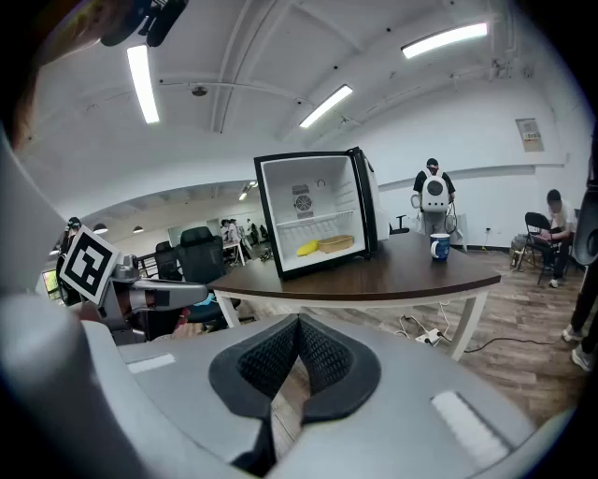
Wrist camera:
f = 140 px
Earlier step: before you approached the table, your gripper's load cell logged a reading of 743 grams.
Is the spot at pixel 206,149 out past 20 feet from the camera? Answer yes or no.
no
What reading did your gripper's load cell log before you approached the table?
The load cell logged a reading of 743 grams.
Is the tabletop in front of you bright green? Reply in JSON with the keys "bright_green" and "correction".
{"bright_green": false, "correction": "The tabletop is dark brown."}
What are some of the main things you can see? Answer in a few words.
Mini fridge, table, mug, chairs, people, ceiling lights
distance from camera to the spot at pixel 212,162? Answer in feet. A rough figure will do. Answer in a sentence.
The spot at pixel 212,162 appears at a camera distance of 9 feet.
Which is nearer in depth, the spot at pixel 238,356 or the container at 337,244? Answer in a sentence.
Out of the spot at pixel 238,356 and the container at 337,244, closest to the camera is the spot at pixel 238,356.
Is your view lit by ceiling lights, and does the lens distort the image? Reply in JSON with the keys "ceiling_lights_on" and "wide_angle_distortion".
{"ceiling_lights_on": true, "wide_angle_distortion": true}
